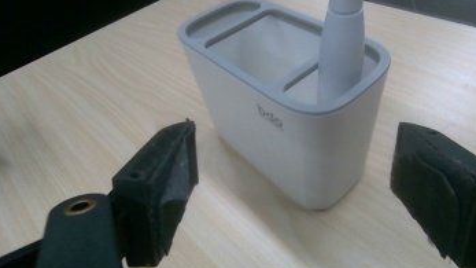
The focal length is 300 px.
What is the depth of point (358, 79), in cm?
16.4
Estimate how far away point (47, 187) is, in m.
0.28
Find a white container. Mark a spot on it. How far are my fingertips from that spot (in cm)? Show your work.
Where the fingertips would meet: pixel (290, 136), depth ≈ 11.2 cm
White container: pixel (250, 40), depth ≈ 24.6 cm
Ahead = object depth - fingertip depth = 24.6 - 11.2 = 13.4 cm
Right of the fingertips ≈ -2.2 cm
Down from the fingertips ≈ -7.1 cm
Straight-line distance = sqrt(ahead^2 + right^2 + down^2) = sqrt(13.4^2 + (-2.2)^2 + (-7.1)^2) = 15.3 cm
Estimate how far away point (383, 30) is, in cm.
39.6
